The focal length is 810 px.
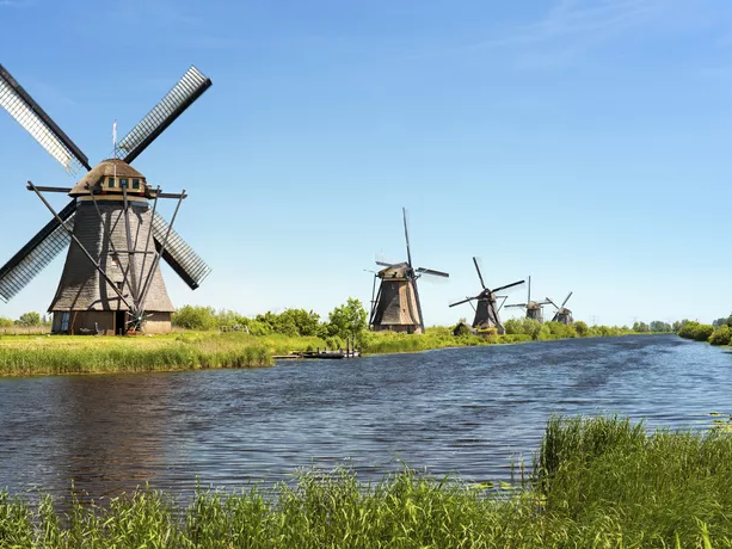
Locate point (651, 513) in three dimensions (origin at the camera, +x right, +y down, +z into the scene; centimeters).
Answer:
(301, 253, 859)

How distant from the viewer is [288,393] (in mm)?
32145

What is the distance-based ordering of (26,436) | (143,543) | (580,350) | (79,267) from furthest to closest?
1. (580,350)
2. (79,267)
3. (26,436)
4. (143,543)

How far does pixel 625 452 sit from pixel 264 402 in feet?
58.2

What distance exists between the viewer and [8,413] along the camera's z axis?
24.3 metres

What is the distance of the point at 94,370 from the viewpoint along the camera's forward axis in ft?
128

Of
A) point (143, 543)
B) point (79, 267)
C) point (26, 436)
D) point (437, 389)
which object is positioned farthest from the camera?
point (79, 267)

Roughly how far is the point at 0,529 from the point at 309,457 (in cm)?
861

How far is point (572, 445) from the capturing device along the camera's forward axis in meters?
12.9

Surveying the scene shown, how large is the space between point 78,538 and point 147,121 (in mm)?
43850

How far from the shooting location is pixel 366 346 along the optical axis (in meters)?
70.1

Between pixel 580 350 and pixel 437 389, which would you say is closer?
pixel 437 389

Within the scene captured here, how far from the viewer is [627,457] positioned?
1125cm

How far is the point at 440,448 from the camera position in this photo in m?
18.1

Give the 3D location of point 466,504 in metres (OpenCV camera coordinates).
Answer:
(1.08, 2.48, 8.78)

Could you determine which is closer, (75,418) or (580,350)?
(75,418)

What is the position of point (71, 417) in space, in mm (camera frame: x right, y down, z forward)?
(-8564, 4144, 23546)

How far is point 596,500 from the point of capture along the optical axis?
32.8ft

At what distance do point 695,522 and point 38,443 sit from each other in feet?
50.7

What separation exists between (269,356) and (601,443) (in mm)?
37342

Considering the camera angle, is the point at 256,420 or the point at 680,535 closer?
the point at 680,535

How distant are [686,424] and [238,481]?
12863 mm

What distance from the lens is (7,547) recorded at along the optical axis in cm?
843
